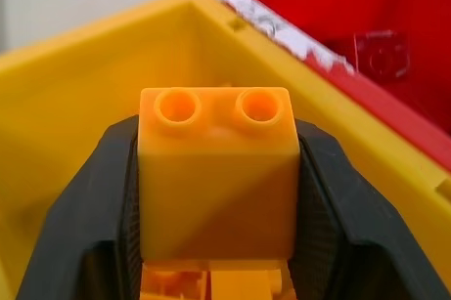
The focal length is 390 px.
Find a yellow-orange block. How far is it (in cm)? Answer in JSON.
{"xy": [220, 147], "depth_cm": 7.7}
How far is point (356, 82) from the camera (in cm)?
12.7
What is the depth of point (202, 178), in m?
0.078
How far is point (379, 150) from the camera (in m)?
0.108
